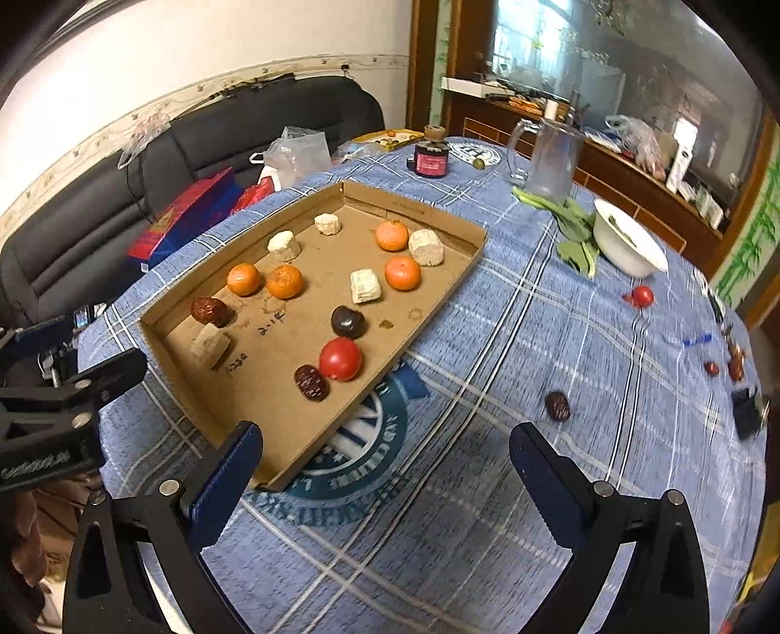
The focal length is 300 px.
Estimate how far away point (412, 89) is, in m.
1.107
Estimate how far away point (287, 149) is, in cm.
66.5
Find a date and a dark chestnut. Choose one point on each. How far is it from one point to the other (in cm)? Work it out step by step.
Date: pixel (557, 406), depth ≈ 20.1 cm
Dark chestnut: pixel (348, 322), depth ≈ 23.2 cm
Difference across the image ≈ 17.6 cm
Depth difference = 23.2 − 20.1 = 3.1 cm
Distance = √(difference across the image² + depth difference²) = √(17.6² + 3.1²) = 17.9 cm
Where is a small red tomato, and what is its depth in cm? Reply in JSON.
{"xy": [641, 296], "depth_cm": 28.3}
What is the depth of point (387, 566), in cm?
14.3
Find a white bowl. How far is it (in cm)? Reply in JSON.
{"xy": [629, 244], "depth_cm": 27.8}
